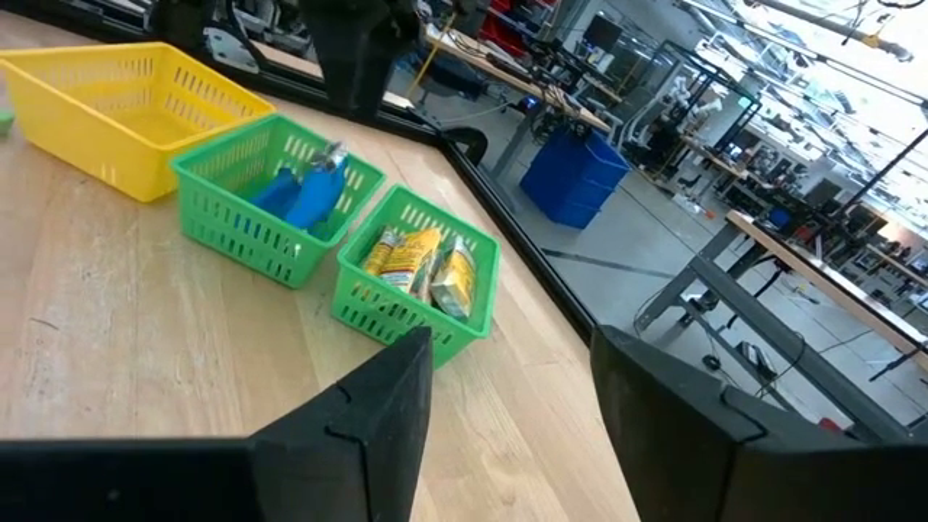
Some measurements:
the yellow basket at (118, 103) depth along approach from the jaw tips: 303 millimetres
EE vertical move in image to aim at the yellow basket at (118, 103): up
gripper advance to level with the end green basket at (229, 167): 266 millimetres
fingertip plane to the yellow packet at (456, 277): 244 millimetres
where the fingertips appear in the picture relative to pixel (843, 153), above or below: below
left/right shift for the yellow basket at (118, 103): 294 millimetres to the left
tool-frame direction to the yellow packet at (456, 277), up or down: down
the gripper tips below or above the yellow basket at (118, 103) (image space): below
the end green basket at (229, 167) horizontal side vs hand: left
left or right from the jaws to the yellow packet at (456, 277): left
